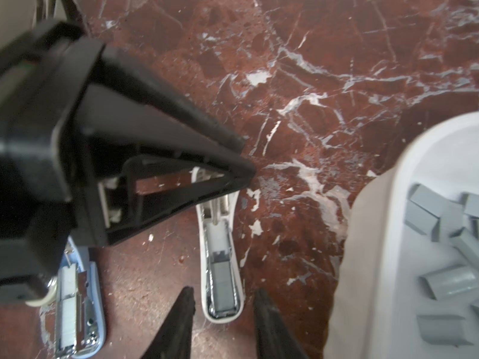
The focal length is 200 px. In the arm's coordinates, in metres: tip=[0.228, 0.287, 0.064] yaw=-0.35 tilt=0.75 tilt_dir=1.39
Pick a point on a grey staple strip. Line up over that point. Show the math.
Grey staple strip: pixel (459, 242)
Spot straight below the gripper: (228, 280)
Gap right in the image ≈ 0.144 m
Gap up in the image ≈ 0.023 m
Image right, in the arm's axes = (cos(yaw), sin(yaw)) = (cos(-0.35), sin(-0.35)) = (0.939, -0.343)
Image up, in the arm's axes = (-sin(yaw), cos(yaw)) = (0.343, 0.939)
Move = gap right · image right + gap up · image up = 0.144 · (0.939, -0.343) + 0.023 · (0.343, 0.939) = (0.143, -0.028) m
Goal = tip + move = (0.228, 0.287) + (0.143, -0.028) = (0.371, 0.259) m
Distance to move = √(0.143² + (-0.028)²) = 0.146 m
Lined up to begin with (within 0.02 m)? 0.146 ≥ 0.02, so no
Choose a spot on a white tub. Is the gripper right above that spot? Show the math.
White tub: pixel (460, 157)
Spot straight below the gripper: (228, 280)
Gap right in the image ≈ 0.134 m
Gap up in the image ≈ 0.065 m
Image right, in the arm's axes = (cos(yaw), sin(yaw)) = (cos(-0.35), sin(-0.35)) = (0.939, -0.343)
Image up, in the arm's axes = (-sin(yaw), cos(yaw)) = (0.343, 0.939)
Move = gap right · image right + gap up · image up = 0.134 · (0.939, -0.343) + 0.065 · (0.343, 0.939) = (0.148, 0.015) m
Goal = tip + move = (0.228, 0.287) + (0.148, 0.015) = (0.376, 0.302) m
Distance to move = √(0.148² + 0.015²) = 0.149 m
Lined up (within 0.02 m)? 0.149 ≥ 0.02, so no
